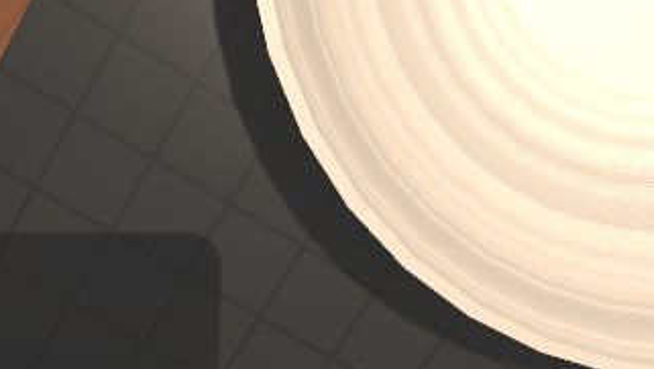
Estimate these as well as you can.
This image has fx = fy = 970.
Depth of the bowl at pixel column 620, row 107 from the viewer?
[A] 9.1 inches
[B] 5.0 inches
A
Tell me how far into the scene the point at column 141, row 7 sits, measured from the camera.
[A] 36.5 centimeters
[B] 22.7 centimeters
B
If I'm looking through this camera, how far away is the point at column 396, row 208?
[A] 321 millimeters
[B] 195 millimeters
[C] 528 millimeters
B
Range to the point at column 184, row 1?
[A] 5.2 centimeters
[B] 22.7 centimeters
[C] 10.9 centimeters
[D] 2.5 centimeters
B
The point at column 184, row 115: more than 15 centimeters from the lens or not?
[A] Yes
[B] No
A
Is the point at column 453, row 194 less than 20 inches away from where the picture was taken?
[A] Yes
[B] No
A
